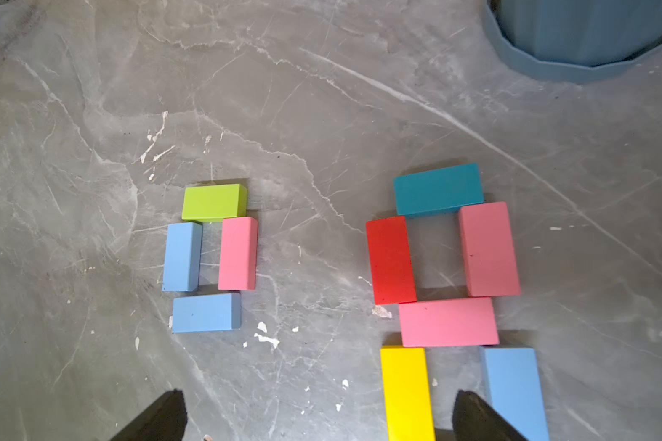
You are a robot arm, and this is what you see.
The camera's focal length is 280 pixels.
(1) A point one quarter of the way from the sky blue side block near (x=182, y=254) toward the pink block near (x=445, y=323) lies on which side of the sky blue side block near (x=182, y=254), right or left?
(A) left
(B) right
Solution: (B) right
(2) Someone faces the lens and wants the sky blue side block near (x=182, y=254). Starting from the pink block near (x=445, y=323), which way should they reach, their left or right?
(A) left
(B) right
Solution: (B) right
